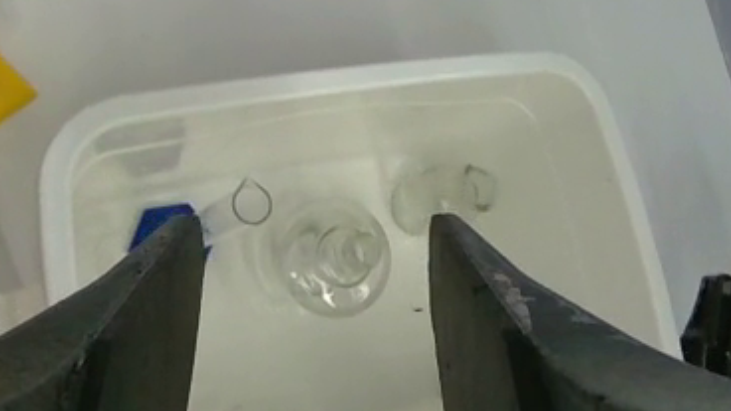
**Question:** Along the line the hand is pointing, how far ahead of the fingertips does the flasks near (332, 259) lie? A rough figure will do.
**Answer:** 17 cm

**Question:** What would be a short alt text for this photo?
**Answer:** Clear labware in a white tub

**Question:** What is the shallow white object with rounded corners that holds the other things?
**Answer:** A plastic tub

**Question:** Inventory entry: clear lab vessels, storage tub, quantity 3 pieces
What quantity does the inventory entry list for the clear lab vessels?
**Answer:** 3 pieces

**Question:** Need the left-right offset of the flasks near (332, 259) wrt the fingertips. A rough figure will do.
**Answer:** 1 cm right

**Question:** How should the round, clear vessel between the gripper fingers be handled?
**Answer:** Grip it gently and avoid knocking it, as it may be fragile.

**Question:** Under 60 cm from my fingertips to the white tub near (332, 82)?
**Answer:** yep

